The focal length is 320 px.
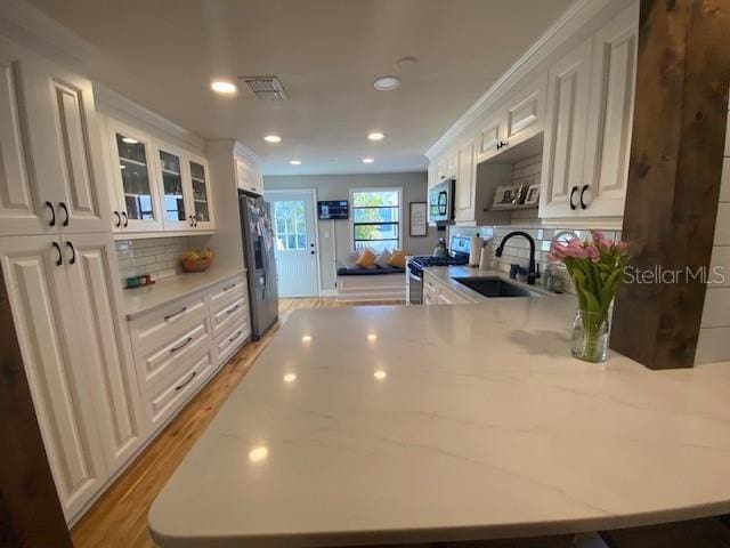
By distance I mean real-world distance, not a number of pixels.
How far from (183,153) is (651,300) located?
134 inches

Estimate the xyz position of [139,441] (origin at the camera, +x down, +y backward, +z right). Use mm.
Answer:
(987, -1866, -1330)

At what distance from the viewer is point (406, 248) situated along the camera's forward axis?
5.93 meters

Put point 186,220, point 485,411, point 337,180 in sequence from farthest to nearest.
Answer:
1. point 337,180
2. point 186,220
3. point 485,411

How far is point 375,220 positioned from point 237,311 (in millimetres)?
3267

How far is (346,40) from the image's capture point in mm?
1525

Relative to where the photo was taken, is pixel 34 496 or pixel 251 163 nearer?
pixel 34 496

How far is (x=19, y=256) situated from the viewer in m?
1.21

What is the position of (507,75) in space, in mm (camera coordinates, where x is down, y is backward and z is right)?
(-1189, -1898, 853)

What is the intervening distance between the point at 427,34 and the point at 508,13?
35 cm

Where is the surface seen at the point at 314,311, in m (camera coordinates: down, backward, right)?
(0.18, -1.52, -0.24)

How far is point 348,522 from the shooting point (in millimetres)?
453

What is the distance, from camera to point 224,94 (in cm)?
210

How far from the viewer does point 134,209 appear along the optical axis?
7.48ft

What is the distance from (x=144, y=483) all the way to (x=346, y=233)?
461 centimetres

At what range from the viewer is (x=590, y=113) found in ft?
4.38

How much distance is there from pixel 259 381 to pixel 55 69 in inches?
65.6

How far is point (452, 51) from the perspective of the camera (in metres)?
1.64

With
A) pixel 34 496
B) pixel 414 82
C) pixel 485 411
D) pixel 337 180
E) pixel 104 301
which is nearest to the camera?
pixel 485 411

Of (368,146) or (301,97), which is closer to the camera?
(301,97)

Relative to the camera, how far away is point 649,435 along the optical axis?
61 cm

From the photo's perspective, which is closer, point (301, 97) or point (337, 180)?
point (301, 97)

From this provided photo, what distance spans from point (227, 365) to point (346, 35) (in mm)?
2904
